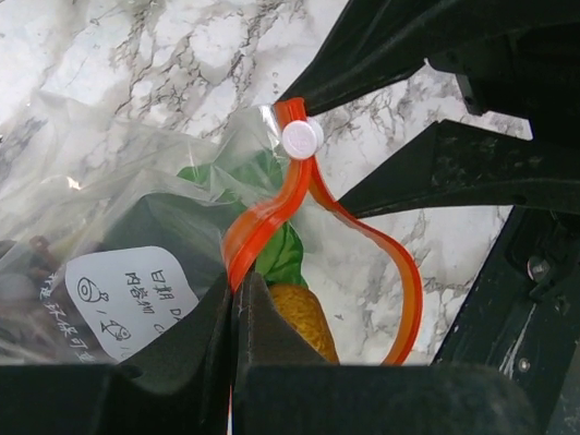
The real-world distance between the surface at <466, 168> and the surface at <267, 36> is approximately 30.9 centimeters.
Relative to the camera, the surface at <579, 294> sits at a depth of 50.0 centimeters.
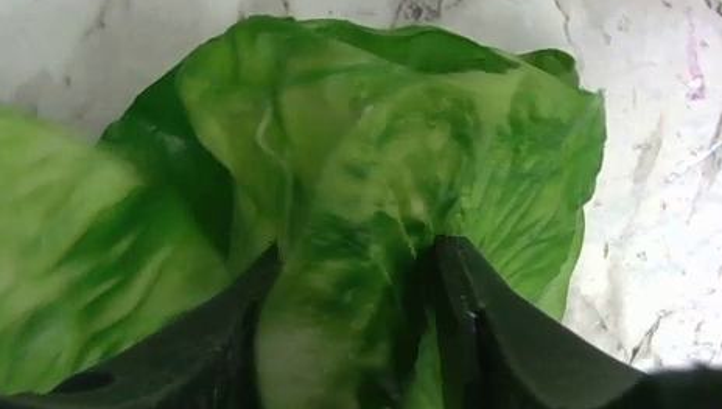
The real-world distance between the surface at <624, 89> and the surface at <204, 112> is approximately 11.3 centimeters.
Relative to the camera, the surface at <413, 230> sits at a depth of 13.0 centimeters.
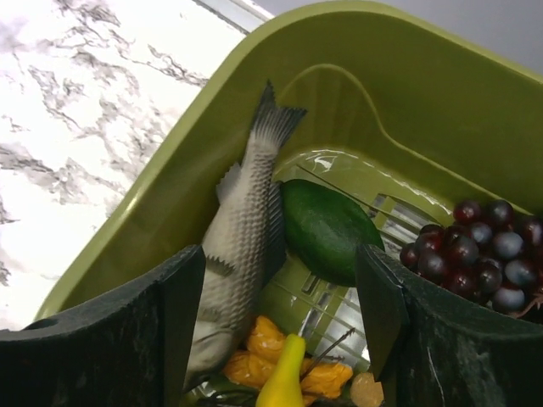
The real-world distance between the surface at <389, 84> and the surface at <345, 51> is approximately 3.7 centimeters.
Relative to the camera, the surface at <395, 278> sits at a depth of 10.1 centimeters.
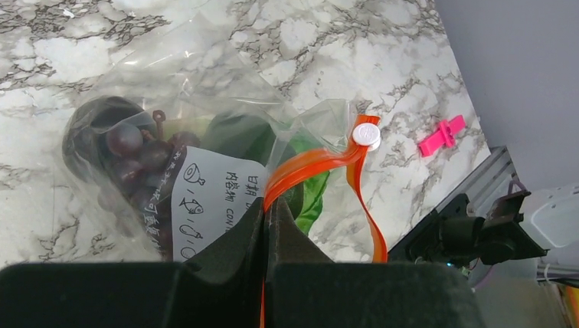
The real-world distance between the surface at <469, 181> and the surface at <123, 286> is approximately 70.4 centimeters.
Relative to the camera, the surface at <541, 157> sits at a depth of 68.0 centimeters.
